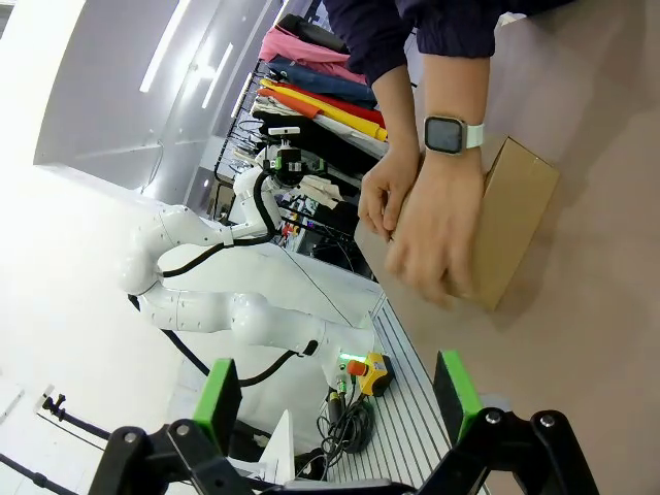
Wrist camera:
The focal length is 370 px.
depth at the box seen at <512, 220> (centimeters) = 37.1
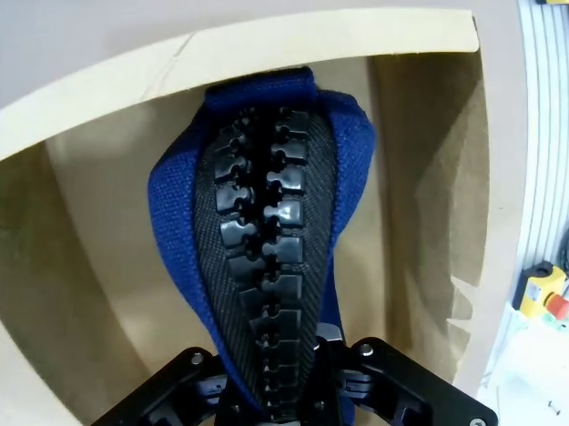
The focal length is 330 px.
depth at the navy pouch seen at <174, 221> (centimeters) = 7.0
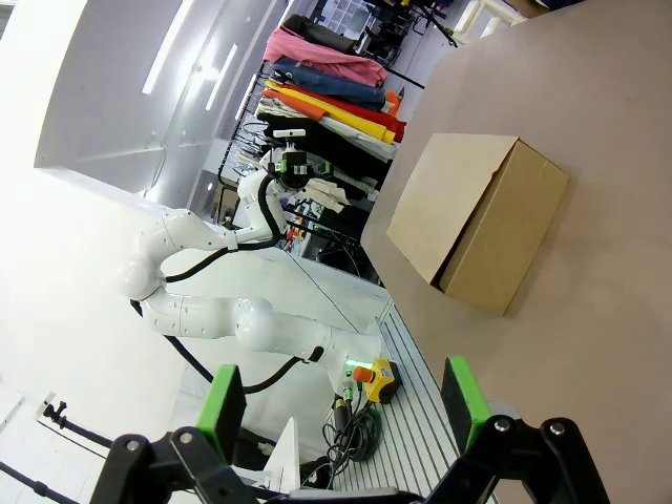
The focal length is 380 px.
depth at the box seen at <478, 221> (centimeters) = 37.0
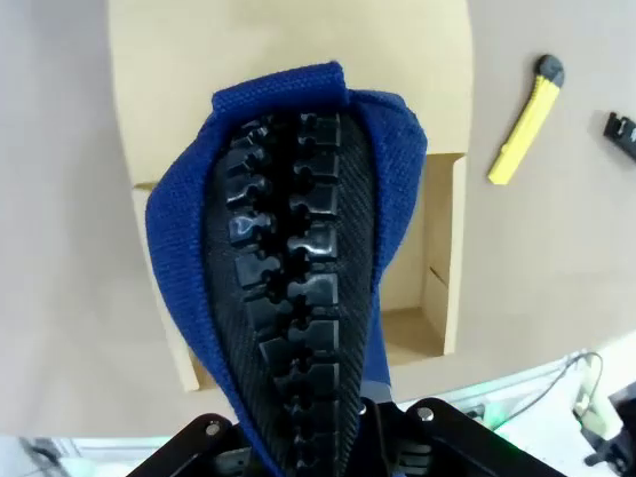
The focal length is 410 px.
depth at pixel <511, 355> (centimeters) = 47.8
